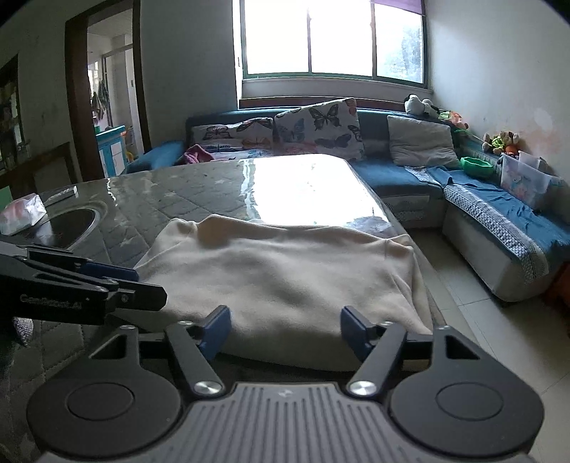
which one is more distant pixel (197, 366) or pixel (315, 48)
Answer in a sentence.
Answer: Between pixel (315, 48) and pixel (197, 366), the one that lies farther from the camera is pixel (315, 48).
What's the depth of pixel (223, 51) in this frame in inches? Answer in a sentence.
Answer: The depth of pixel (223, 51) is 62.9 inches.
Point to a cream garment, then give the depth in inches.
Answer: (285, 274), 8.5 inches
Camera-to-blue corner sofa at (498, 213) range in inches? Answer in a sentence.
Answer: The z-distance from the camera to the blue corner sofa at (498, 213) is 39.9 inches.
